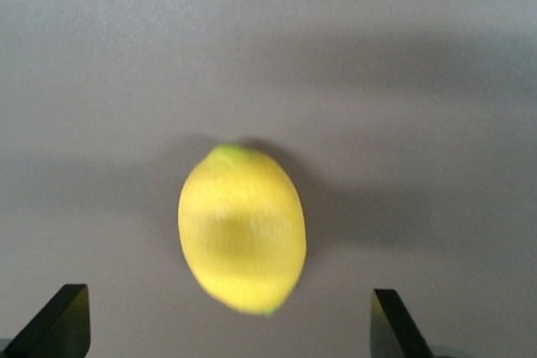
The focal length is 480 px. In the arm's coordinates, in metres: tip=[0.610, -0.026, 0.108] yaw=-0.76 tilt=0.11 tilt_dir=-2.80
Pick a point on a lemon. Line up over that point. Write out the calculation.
Lemon: pixel (239, 206)
Spot straight below the gripper: (245, 238)
Offset right in the image ≈ -0.002 m
Offset up in the image ≈ 0.014 m
Image right, in the arm's axes = (cos(yaw), sin(yaw)) = (cos(-0.76), sin(-0.76)) = (0.725, -0.689)
Image up, in the arm's axes = (-sin(yaw), cos(yaw)) = (0.689, 0.725)
Move = offset right · image right + offset up · image up = -0.002 · (0.725, -0.689) + 0.014 · (0.689, 0.725) = (0.008, 0.012) m
Goal = tip + move = (0.610, -0.026) + (0.008, 0.012) = (0.618, -0.014) m
Length of the move = √(0.008² + 0.012²) = 0.014 m
Lined up before the move (within 0.02 m)? 0.014 < 0.02, so yes
